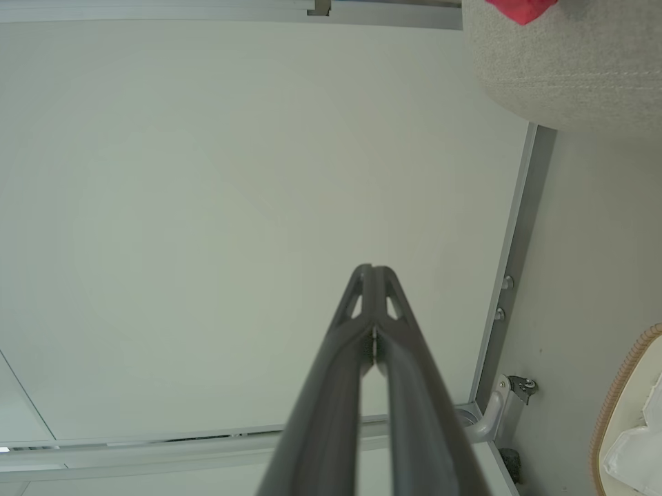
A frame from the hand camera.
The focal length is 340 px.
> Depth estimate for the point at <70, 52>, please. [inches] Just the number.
23.6
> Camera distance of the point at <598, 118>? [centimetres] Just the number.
21.9
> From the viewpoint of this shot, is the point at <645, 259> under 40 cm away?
nope
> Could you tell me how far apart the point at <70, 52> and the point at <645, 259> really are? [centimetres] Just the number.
100.2
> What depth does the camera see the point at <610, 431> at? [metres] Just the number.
0.382
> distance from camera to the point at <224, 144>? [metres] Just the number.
0.670
